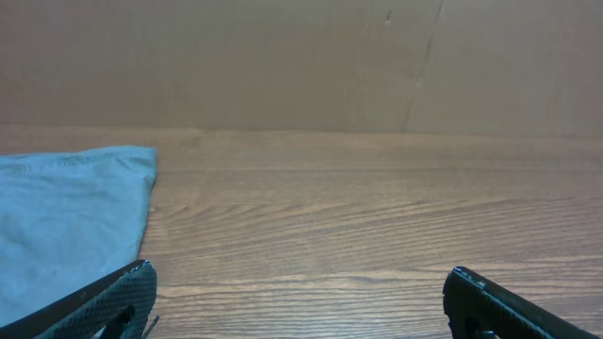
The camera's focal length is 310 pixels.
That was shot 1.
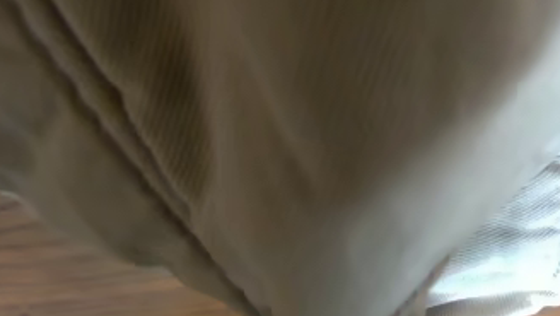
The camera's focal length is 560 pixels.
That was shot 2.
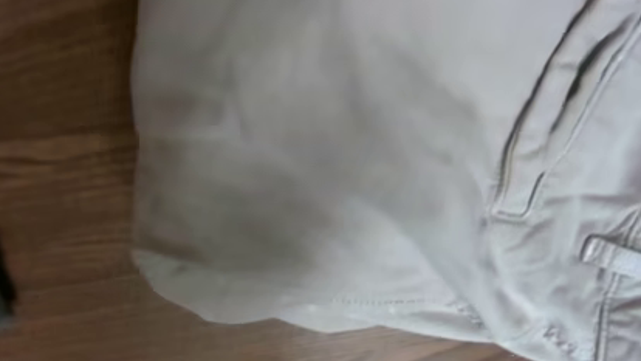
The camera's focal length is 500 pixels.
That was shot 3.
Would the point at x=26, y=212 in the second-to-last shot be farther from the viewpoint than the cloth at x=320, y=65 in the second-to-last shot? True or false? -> true
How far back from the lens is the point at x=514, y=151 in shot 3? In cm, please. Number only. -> 19.4
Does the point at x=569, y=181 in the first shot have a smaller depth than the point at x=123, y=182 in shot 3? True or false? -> false
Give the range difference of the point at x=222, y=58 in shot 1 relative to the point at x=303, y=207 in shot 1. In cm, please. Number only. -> 12.3
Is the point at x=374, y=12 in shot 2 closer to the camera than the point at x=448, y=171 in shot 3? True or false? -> true
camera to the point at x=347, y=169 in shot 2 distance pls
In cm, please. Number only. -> 7.6
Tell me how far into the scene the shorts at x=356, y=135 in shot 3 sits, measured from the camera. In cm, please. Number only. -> 18.3
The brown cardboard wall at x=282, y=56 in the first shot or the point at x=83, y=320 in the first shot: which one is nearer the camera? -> point at x=83, y=320 in the first shot
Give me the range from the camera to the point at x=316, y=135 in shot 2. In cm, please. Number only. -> 7.6
